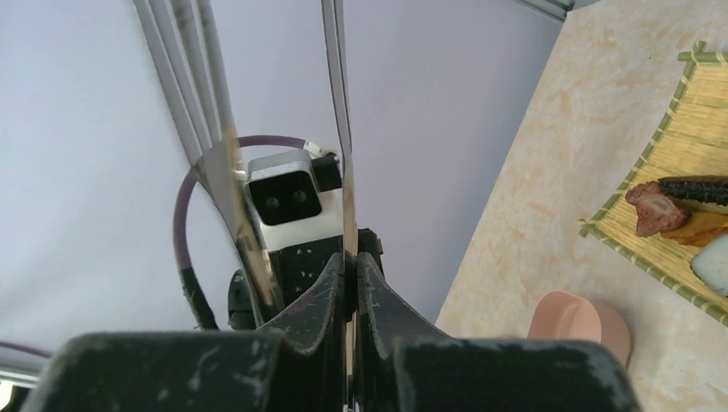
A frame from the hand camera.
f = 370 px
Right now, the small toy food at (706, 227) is three hundred thirty-eight millimetres from the gripper tips.
